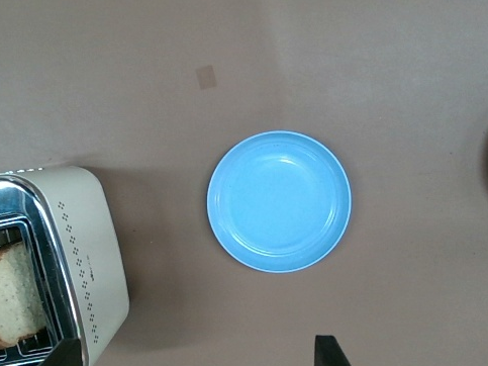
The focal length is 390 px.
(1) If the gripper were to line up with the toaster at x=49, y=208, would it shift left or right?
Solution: left
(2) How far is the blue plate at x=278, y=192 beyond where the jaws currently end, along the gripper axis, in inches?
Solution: 15 inches
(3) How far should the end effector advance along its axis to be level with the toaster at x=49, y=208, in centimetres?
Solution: 24 centimetres
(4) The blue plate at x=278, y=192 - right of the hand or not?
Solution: yes
